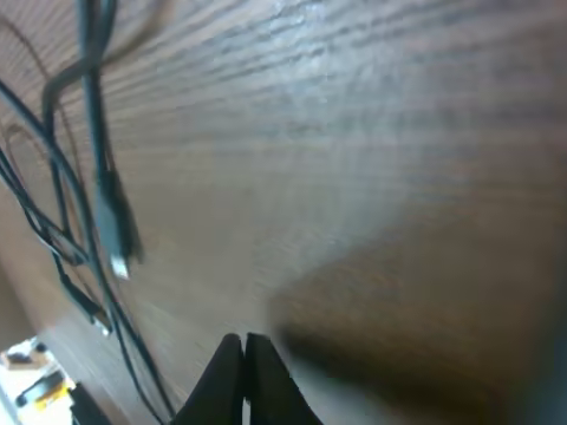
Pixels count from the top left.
**Which is nearer to the camera, would you say: the point at (287, 161) or the point at (40, 30)?
A) the point at (40, 30) B) the point at (287, 161)**
B

**ok so the point at (89, 259) and the point at (100, 193), which one is further away from the camera in this shot
A) the point at (89, 259) B) the point at (100, 193)**
A

**Find the depth of the point at (320, 123).
A) 61 mm B) 39 mm**
A

**What's the range from the camera to the point at (30, 46)?
A) 72 mm B) 137 mm**
B

